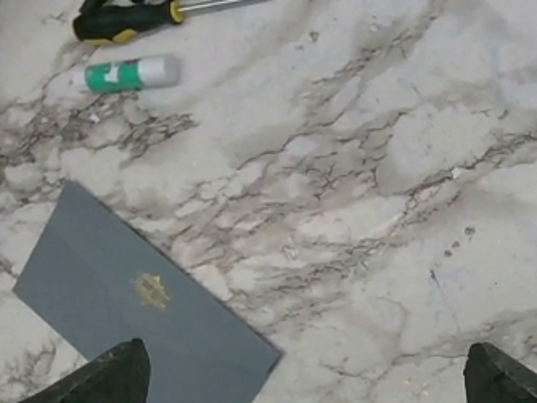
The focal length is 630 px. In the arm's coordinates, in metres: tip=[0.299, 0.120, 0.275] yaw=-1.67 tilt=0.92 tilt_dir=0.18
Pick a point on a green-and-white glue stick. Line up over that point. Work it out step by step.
Green-and-white glue stick: at (155, 71)
Spot straight below the gripper: (466, 307)
Gap right in the image ≈ -0.212 m
Gap up in the image ≈ 0.168 m
Image right, in the arm's axes = (cos(yaw), sin(yaw)) = (cos(-1.67), sin(-1.67)) = (-0.099, -0.995)
Image up, in the arm's axes = (-sin(yaw), cos(yaw)) = (0.995, -0.099)
Move = gap right × image right + gap up × image up = -0.212 × (-0.099, -0.995) + 0.168 × (0.995, -0.099) = (0.188, 0.194) m
New position = tip + move = (0.299, 0.120) + (0.188, 0.194) = (0.487, 0.314) m
Length of the move = √(0.188² + 0.194²) = 0.270 m
Lined up already (within 0.02 m)? 0.270 ≥ 0.02, so no
